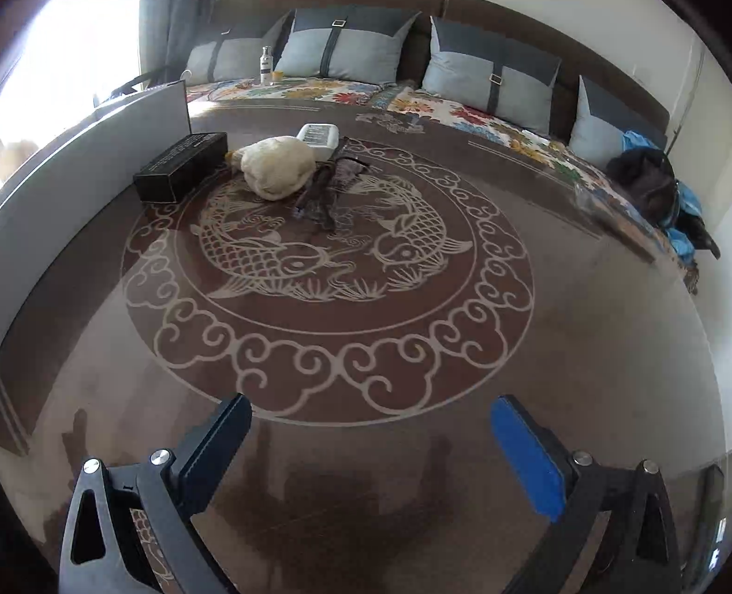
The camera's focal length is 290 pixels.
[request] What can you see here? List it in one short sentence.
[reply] I can see a brown surface with a fish design, a black box, a cream lump, a white item, a dark object, a small bottle, grey cushions, floral fabric, a dark and blue bundle, and two gripper fingers.
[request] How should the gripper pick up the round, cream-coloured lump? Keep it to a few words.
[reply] Gently, with a light grip around its sides.
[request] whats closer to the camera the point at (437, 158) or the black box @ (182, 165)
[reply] the black box @ (182, 165)
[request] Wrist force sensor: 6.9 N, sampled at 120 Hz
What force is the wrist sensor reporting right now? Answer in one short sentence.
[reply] The wrist sensor is reporting 6.9 N.
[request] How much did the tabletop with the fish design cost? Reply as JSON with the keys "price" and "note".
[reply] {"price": null, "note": "The photo can't show what it cost."}
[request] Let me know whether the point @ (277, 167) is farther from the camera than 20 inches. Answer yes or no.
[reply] no
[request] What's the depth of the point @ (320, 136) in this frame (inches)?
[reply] 11.7 inches
